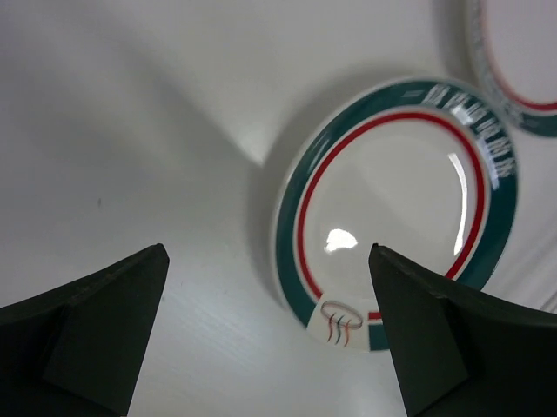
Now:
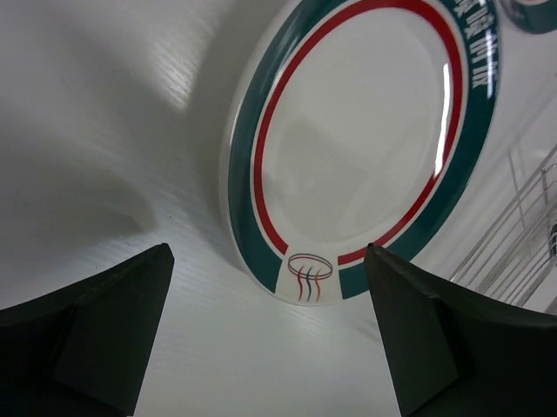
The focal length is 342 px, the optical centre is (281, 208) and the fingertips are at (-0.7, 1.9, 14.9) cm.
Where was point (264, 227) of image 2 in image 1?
[303, 272]
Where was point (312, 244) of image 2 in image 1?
[345, 296]
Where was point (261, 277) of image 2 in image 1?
[297, 312]
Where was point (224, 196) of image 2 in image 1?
[272, 234]
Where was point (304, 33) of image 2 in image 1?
[341, 132]
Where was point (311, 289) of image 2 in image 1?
[340, 334]
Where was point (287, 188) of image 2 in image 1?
[325, 244]
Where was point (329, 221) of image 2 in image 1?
[362, 277]
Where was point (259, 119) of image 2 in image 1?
[305, 186]
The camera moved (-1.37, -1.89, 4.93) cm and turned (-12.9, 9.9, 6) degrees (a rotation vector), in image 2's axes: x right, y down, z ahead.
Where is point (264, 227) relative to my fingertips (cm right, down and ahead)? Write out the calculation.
Match in image 1: (303, 272)
Lens distortion: small
With the camera's turn undone = (303, 272) rotated by (12.9, -9.9, -6) degrees = (246, 195)
Disparity in y = 195 − 227 = -32 px
Pixels from centre = 195 − 208 = -13 px
Depth = (focal length × move down − pixels from centre × move ahead) / disparity = (342 × (-1.89) − (-13) × 4.93) / (-32) = (-646.38 − (-64.09)) / (-32) = -582.29 / (-32) = 18.2 cm
Right of the camera = (x − centre x) × depth / focal length = (264 − 281) × 18.2 / 342 = -0.9 cm
Down from the camera = (y − centre y) × depth / focal length = (227 − 208) × 18.2 / 342 = 1.0 cm
Offset = (right, down, depth) − fingertips = (-0.9, 1.0, 18.2) − (-0.7, 1.9, 14.9) = (-0.2, -0.9, 3.3) cm
Between the fingers? no
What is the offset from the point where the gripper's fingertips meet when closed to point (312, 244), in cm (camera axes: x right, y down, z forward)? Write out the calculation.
Match in image 1: (345, 296)
Lens distortion: small
With the camera's turn undone = (345, 296) rotated by (12.9, -9.9, -6) degrees = (289, 212)
Disparity in y = 212 − 244 = -32 px
Pixels from centre = 212 − 208 = 4 px
Depth = (focal length × move down − pixels from centre × move ahead) / disparity = (342 × (-1.89) − 4 × 4.93) / (-32) = (-646.38 − 19.72) / (-32) = -666.1 / (-32) = 20.8 cm
Right of the camera = (x − centre x) × depth / focal length = (312 − 281) × 20.8 / 342 = 1.9 cm
Down from the camera = (y − centre y) × depth / focal length = (244 − 208) × 20.8 / 342 = 2.2 cm
Offset = (right, down, depth) − fingertips = (1.9, 2.2, 20.8) − (-0.7, 1.9, 14.9) = (2.6, 0.3, 5.9) cm
Between the fingers? no
